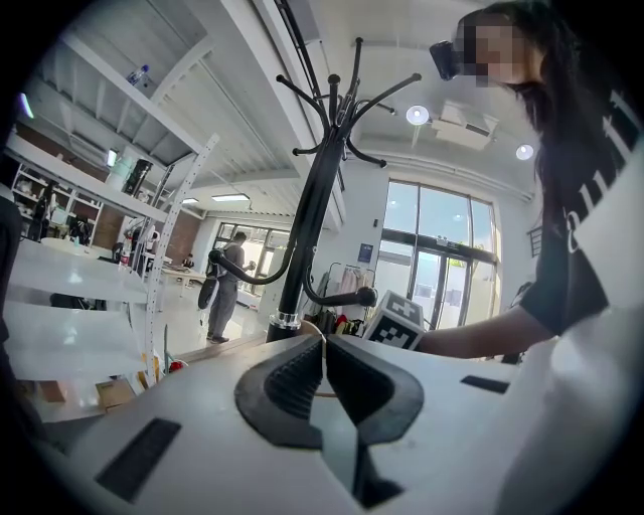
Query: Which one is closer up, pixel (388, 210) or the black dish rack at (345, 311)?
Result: not found
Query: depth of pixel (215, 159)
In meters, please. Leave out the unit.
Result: 2.20
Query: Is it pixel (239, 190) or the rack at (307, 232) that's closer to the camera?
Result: rack at (307, 232)
